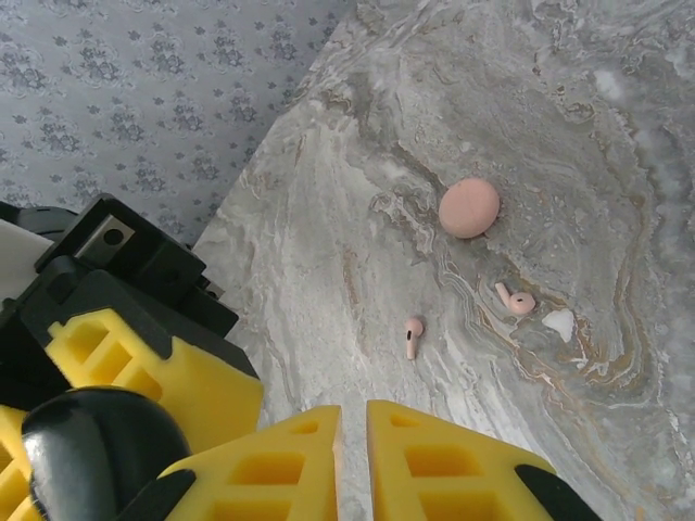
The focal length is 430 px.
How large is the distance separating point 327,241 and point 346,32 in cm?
33.0

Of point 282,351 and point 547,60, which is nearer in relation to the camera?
point 547,60

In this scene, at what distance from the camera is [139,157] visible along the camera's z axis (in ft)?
2.11

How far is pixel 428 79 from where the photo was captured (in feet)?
1.45

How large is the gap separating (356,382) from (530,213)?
7.89 inches

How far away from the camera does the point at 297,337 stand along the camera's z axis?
17.68 inches

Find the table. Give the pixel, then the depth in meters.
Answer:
(565,130), 0.317 meters

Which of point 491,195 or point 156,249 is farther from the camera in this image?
point 491,195

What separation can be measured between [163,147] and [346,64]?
30.9cm

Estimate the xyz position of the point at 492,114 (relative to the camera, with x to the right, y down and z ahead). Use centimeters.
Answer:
(12.6, -12.9, 37.0)

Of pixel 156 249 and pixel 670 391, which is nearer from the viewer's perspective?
pixel 156 249

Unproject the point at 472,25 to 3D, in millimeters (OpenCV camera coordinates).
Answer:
(125, -238, 424)

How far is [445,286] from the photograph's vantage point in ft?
1.13

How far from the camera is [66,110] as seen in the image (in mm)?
569

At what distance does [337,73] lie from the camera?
0.58 meters

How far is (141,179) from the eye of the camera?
0.66 metres

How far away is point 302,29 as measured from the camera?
2.159 feet
